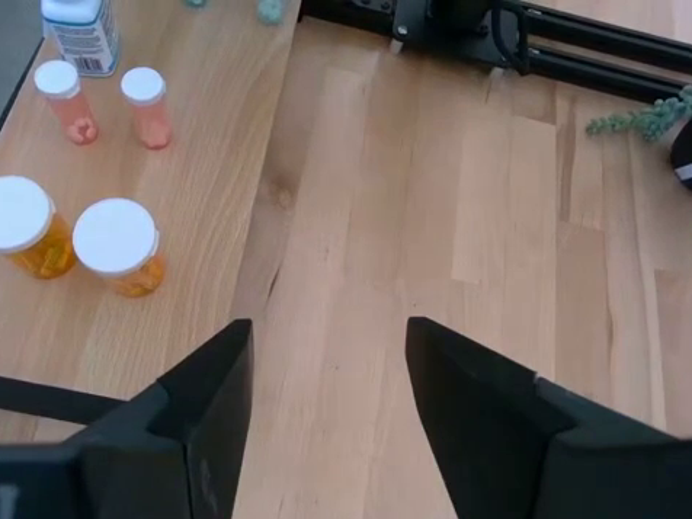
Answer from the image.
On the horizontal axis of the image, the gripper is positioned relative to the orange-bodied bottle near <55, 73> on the right.
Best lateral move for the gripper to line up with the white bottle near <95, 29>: left.
